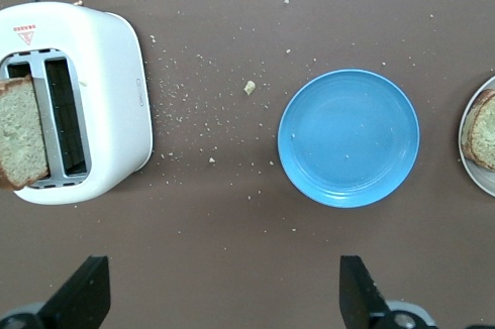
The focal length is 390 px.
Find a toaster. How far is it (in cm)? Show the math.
Position in the image: (80, 53)
Edges: (48, 2), (90, 198)
Apparent size = sqrt((90 - 48)**2 + (198 - 2)**2) = 200 px
Real size ~ 21.2 cm
Depth = focal length * real size / apparent size = 390 * 21.2 / 200 = 41.3 cm
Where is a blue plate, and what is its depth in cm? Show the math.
Position in the image: (350, 132)
Edges: (278, 138), (418, 138)
Apparent size = 418 - 278 = 140 px
Real size ~ 19.7 cm
Depth = focal length * real size / apparent size = 390 * 19.7 / 140 = 54.9 cm
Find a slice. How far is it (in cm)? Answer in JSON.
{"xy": [6, 132], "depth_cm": 37.1}
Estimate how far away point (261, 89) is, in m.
0.565
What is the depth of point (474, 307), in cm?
59.8
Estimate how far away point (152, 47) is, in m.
0.563
